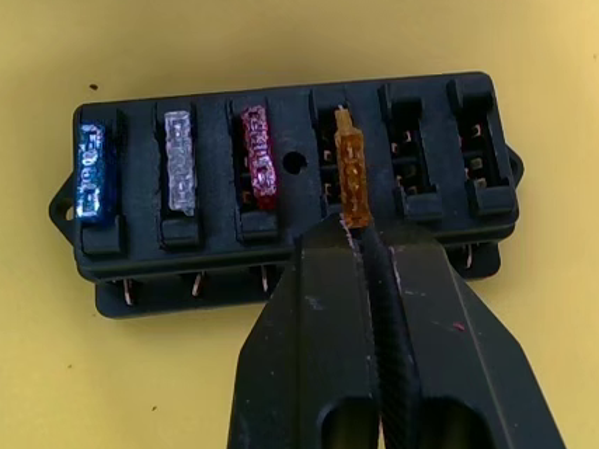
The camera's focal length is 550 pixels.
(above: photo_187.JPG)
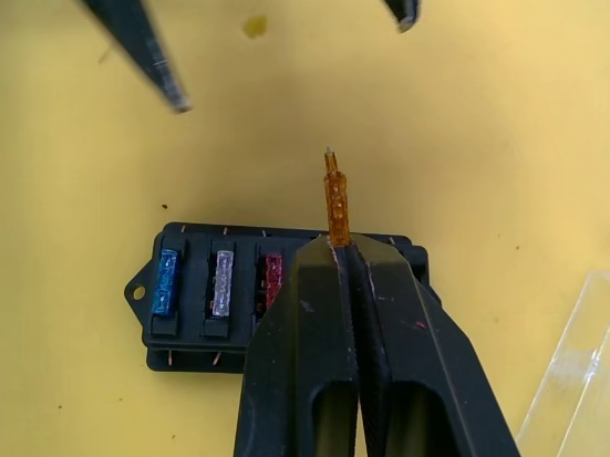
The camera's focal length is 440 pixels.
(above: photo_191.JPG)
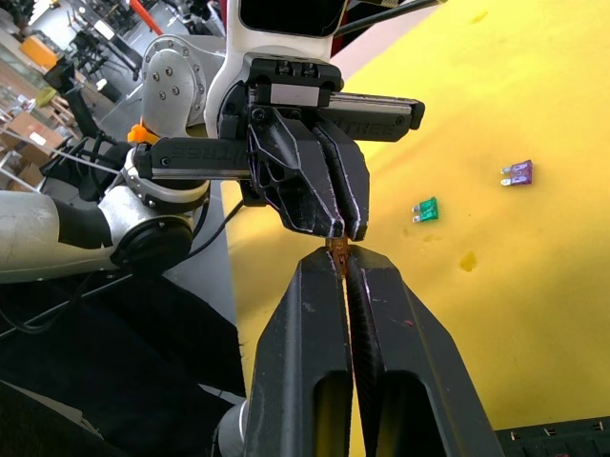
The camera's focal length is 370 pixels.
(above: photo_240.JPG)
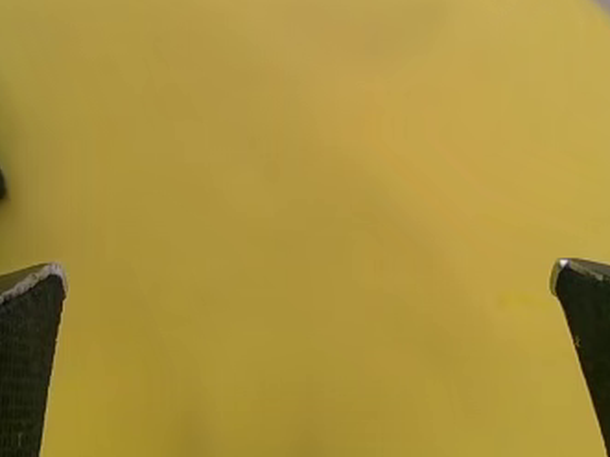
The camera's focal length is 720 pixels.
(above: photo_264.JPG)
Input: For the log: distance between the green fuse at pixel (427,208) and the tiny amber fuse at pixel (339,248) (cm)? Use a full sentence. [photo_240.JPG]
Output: The real-world distance between the green fuse at pixel (427,208) and the tiny amber fuse at pixel (339,248) is approximately 20.6 centimetres.
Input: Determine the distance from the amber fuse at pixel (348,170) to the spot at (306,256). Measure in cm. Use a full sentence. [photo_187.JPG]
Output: A straight line from the amber fuse at pixel (348,170) to the spot at (306,256) would be 3.3 centimetres long.
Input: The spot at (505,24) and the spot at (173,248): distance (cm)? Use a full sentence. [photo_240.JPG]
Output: The Euclidean distance from the spot at (505,24) to the spot at (173,248) measures 37.8 centimetres.
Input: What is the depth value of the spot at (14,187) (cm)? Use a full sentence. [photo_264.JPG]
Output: The range from the camera to the spot at (14,187) is 22.4 centimetres.
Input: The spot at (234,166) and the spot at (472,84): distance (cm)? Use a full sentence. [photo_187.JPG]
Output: In the real scene, the spot at (234,166) and the spot at (472,84) are separated by 5.3 centimetres, point to point.
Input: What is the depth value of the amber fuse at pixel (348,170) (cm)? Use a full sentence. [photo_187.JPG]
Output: The camera sees the amber fuse at pixel (348,170) at a depth of 10.7 centimetres.
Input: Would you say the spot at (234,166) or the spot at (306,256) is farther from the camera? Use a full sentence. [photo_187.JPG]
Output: Looking at the spot at (234,166) and the spot at (306,256), the one further back is the spot at (234,166).
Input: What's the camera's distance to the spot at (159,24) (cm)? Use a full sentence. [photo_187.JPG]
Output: The spot at (159,24) has a depth from the camera of 14.5 centimetres.
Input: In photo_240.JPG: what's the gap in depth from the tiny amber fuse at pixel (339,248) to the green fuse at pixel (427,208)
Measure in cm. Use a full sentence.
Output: The green fuse at pixel (427,208) sits deeper in the scene than the tiny amber fuse at pixel (339,248), by 18.8 centimetres.
